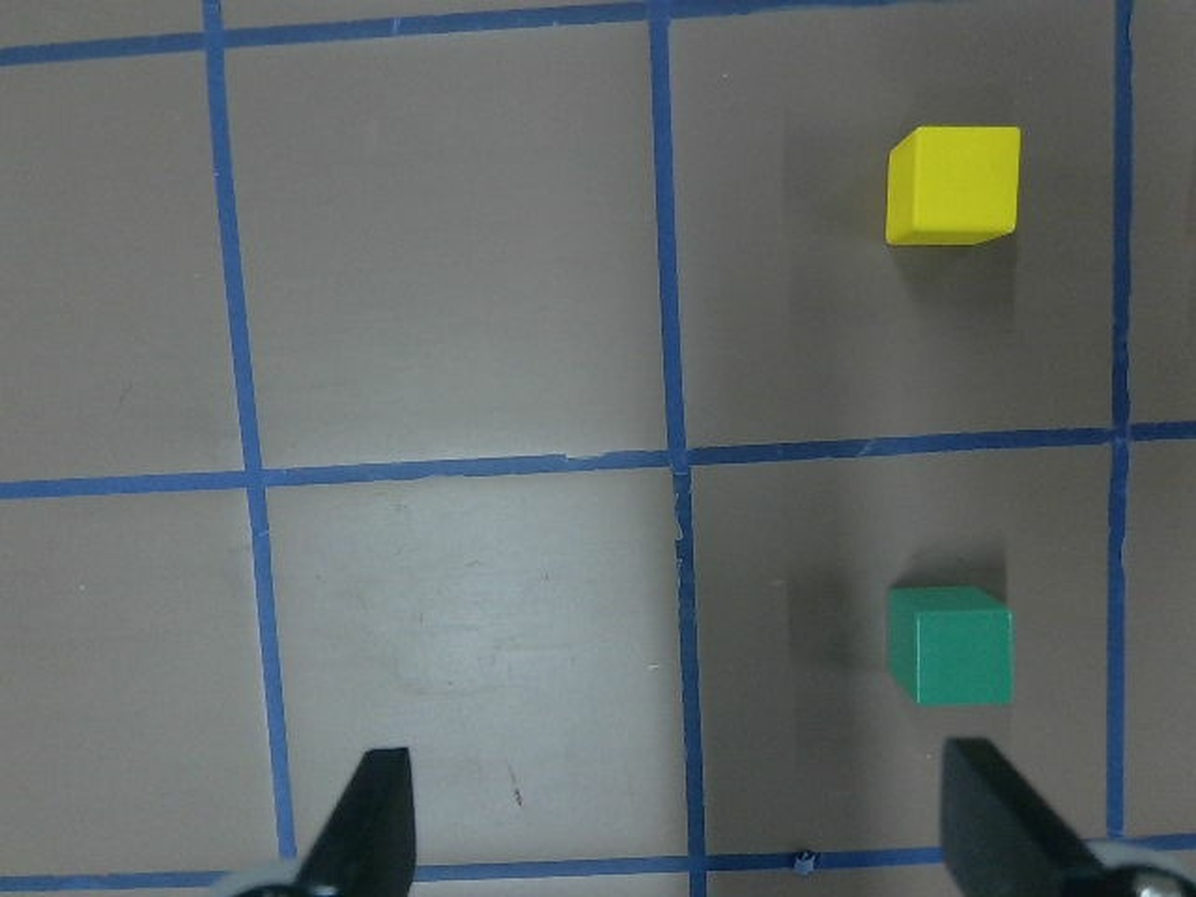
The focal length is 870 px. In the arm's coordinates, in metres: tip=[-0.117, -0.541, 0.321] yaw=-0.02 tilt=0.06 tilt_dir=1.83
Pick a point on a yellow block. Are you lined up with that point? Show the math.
Yellow block: pixel (953, 184)
Going straight down, the gripper lands at: (640, 524)
Gap right in the picture ≈ 0.153 m
Gap up in the picture ≈ 0.170 m
Picture right, in the arm's axes = (cos(yaw), sin(yaw)) = (cos(-0.02), sin(-0.02)) = (1.000, -0.020)
Picture up, in the arm's axes = (-sin(yaw), cos(yaw)) = (0.020, 1.000)
Move = gap right × picture right + gap up × picture up = 0.153 × (1.000, -0.020) + 0.170 × (0.020, 1.000) = (0.156, 0.167) m
Target = tip + move = (-0.117, -0.541) + (0.156, 0.167) = (0.039, -0.374) m
Length of the move = √(0.156² + 0.167²) = 0.229 m
Lined up (within 0.02 m)? 0.229 ≥ 0.02, so no
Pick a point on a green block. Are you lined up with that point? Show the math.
Green block: pixel (952, 645)
Going straight down, the gripper lands at: (640, 524)
Gap right in the picture ≈ 0.155 m
Gap up in the picture ≈ -0.057 m
Picture right, in the arm's axes = (cos(yaw), sin(yaw)) = (cos(-0.02), sin(-0.02)) = (1.000, -0.020)
Picture up, in the arm's axes = (-sin(yaw), cos(yaw)) = (0.020, 1.000)
Move = gap right × picture right + gap up × picture up = 0.155 × (1.000, -0.020) + (-0.057) × (0.020, 1.000) = (0.154, -0.060) m
Target = tip + move = (-0.117, -0.541) + (0.154, -0.060) = (0.037, -0.601) m
Length of the move = √(0.154² + (-0.060)²) = 0.165 m
Lined up (within 0.02 m)? 0.165 ≥ 0.02, so no
